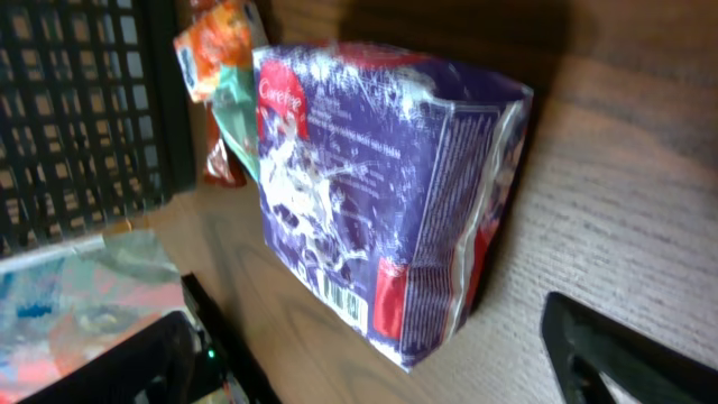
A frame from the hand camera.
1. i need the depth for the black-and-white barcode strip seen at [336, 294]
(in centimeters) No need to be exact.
16
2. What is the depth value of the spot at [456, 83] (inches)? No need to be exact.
4
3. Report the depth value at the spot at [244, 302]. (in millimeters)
462
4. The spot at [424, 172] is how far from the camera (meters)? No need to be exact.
0.12
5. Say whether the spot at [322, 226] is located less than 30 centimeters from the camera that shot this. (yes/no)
Yes
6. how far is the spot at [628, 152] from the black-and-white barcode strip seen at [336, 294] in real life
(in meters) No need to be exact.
0.12
